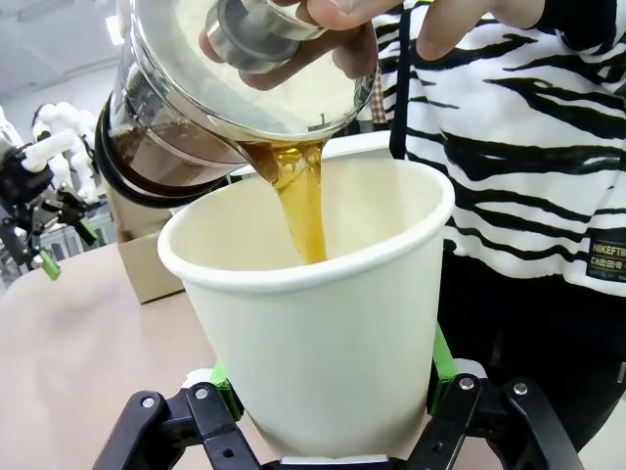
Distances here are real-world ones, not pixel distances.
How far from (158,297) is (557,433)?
0.507m

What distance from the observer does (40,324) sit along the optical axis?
1.444 ft

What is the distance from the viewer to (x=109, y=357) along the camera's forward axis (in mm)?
354

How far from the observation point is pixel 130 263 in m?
0.449

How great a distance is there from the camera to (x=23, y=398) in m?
0.282

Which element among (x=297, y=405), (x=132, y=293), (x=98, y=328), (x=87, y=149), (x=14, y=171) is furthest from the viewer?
(x=87, y=149)

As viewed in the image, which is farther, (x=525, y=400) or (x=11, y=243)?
(x=11, y=243)

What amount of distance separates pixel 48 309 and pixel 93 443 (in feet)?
1.210

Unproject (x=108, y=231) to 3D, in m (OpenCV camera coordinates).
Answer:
(-1.515, -0.084, 2.346)

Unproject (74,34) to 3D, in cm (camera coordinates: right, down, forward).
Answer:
(-279.7, -244.2, 299.1)

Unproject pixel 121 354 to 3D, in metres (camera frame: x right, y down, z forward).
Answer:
(-0.221, 0.129, 0.359)

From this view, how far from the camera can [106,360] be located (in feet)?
1.144

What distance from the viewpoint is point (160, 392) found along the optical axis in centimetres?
29.7

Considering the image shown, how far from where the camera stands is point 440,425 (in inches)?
3.13

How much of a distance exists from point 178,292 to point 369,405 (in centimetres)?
46.0

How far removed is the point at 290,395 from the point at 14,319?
2.150ft

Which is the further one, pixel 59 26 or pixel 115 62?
pixel 115 62

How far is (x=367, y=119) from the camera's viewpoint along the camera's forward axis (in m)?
5.125

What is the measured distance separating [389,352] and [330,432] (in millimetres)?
32

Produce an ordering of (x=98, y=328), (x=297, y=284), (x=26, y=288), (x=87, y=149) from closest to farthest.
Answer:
(x=297, y=284) → (x=98, y=328) → (x=26, y=288) → (x=87, y=149)

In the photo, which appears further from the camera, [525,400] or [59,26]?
[59,26]

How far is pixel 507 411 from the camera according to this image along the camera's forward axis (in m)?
0.084

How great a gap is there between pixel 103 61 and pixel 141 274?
6339 millimetres
